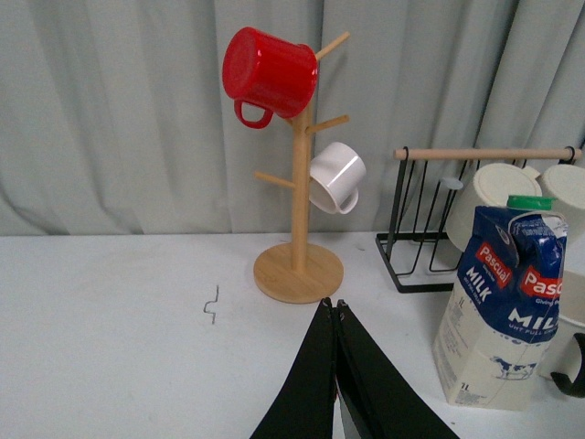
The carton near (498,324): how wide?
9.2 cm.
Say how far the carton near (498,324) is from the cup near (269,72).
28.3 cm.
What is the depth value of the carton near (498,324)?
28.4 cm.
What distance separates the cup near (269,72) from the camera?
32.3 cm.
